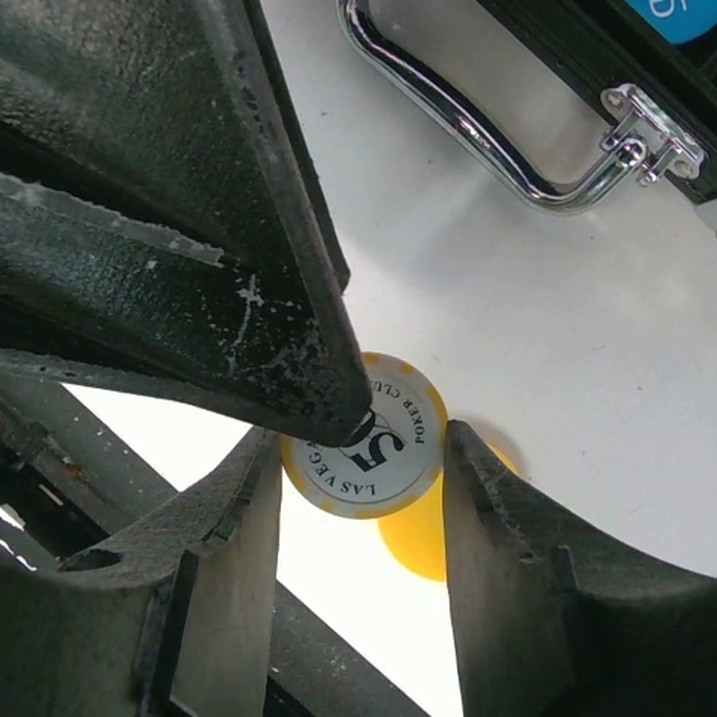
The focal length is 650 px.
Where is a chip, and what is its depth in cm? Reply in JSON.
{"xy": [365, 478], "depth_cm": 15.0}
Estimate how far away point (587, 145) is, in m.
0.212
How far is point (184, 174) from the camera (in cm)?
8.0
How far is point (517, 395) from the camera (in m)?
0.217
